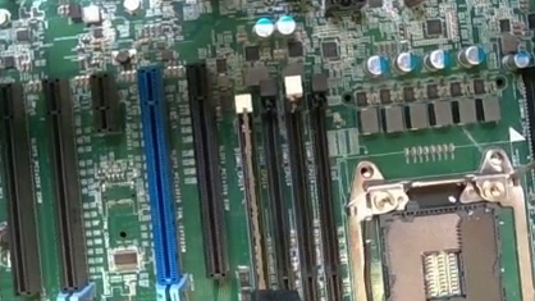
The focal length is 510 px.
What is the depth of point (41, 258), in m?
0.218
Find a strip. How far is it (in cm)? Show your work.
Location: (55, 89)
Edges: (56, 78), (75, 290)
Span in the image = √((75 - 56)² + (290 - 78)²) = 213 px
Physical span ≈ 8.8 cm
Depth = focal length × physical span / span in the image = 510 × 8.8 / 213 = 21.1 cm
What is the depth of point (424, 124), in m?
0.212
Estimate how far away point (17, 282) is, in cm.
20.9
